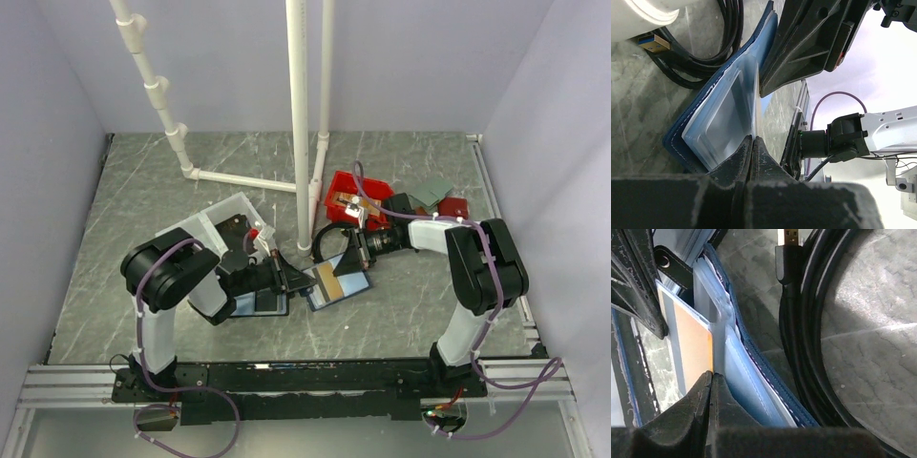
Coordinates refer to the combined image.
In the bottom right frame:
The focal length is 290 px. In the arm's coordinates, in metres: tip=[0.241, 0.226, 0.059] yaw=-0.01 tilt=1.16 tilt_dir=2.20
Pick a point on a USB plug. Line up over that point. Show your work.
USB plug: at (787, 231)
Spot straight below the gripper: (778, 371)
Offset right in the image: about 0.025 m
Offset up in the image: about 0.076 m
Image right, in the arm's axes = (cos(yaw), sin(yaw)) = (cos(-0.01), sin(-0.01)) = (1.000, -0.010)
Image up, in the arm's axes = (-sin(yaw), cos(yaw)) = (0.010, 1.000)
Move = offset right * image right + offset up * image up = 0.025 * (1.000, -0.010) + 0.076 * (0.010, 1.000) = (0.026, 0.076) m
Goal = tip + move = (0.241, 0.226) + (0.026, 0.076) = (0.267, 0.302) m
Distance to move = sqrt(0.026^2 + 0.076^2) = 0.080 m
Lined up to begin with (within 0.02 m)? 0.080 >= 0.02, so no
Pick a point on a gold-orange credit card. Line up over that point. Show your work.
Gold-orange credit card: at (694, 342)
Spot straight below the gripper: (778, 371)
Offset right in the image: about -0.003 m
Offset up in the image: about 0.020 m
Image right, in the arm's axes = (cos(yaw), sin(yaw)) = (cos(-0.01), sin(-0.01)) = (1.000, -0.010)
Image up, in the arm's axes = (-sin(yaw), cos(yaw)) = (0.010, 1.000)
Move = offset right * image right + offset up * image up = -0.003 * (1.000, -0.010) + 0.020 * (0.010, 1.000) = (-0.003, 0.020) m
Goal = tip + move = (0.241, 0.226) + (-0.003, 0.020) = (0.238, 0.246) m
Distance to move = sqrt((-0.003)^2 + 0.020^2) = 0.02022 m
Lined up to begin with (within 0.02 m)? 0.02022 >= 0.02, so no
